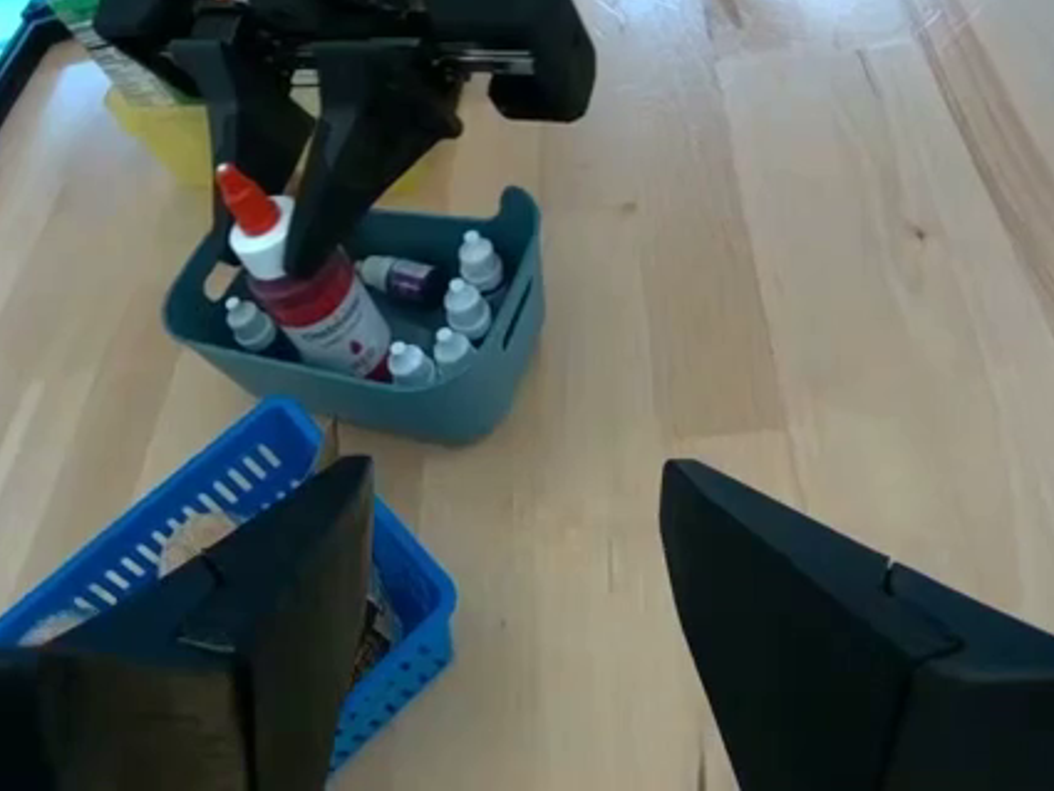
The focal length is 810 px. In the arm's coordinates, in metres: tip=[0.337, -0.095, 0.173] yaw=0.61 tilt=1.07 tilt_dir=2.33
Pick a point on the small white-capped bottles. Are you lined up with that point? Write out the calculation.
Small white-capped bottles: pixel (482, 271)
Spot straight below the gripper: (629, 785)
Error right in the picture: about -0.030 m
Error up in the picture: about 0.184 m
Picture right, in the arm's axes = (cos(yaw), sin(yaw)) = (cos(0.61), sin(0.61)) = (0.820, 0.573)
Picture up, in the arm's axes = (-sin(yaw), cos(yaw)) = (-0.573, 0.820)
Move = error right * picture right + error up * picture up = -0.030 * (0.820, 0.573) + 0.184 * (-0.573, 0.820) = (-0.130, 0.134) m
Goal = tip + move = (0.337, -0.095) + (-0.130, 0.134) = (0.207, 0.039) m
Distance to move = sqrt((-0.130)^2 + 0.134^2) = 0.187 m
Lined up (within 0.02 m)? 0.187 >= 0.02, so no
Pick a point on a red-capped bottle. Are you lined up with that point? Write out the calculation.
Red-capped bottle: pixel (298, 271)
Spot straight below the gripper: (629, 785)
Error right in the picture: about -0.082 m
Error up in the picture: about 0.140 m
Picture right, in the arm's axes = (cos(yaw), sin(yaw)) = (cos(0.61), sin(0.61)) = (0.820, 0.573)
Picture up, in the arm's axes = (-sin(yaw), cos(yaw)) = (-0.573, 0.820)
Move = error right * picture right + error up * picture up = -0.082 * (0.820, 0.573) + 0.140 * (-0.573, 0.820) = (-0.147, 0.068) m
Goal = tip + move = (0.337, -0.095) + (-0.147, 0.068) = (0.190, -0.027) m
Distance to move = sqrt((-0.147)^2 + 0.068^2) = 0.162 m
Lined up (within 0.02 m)? 0.162 >= 0.02, so no
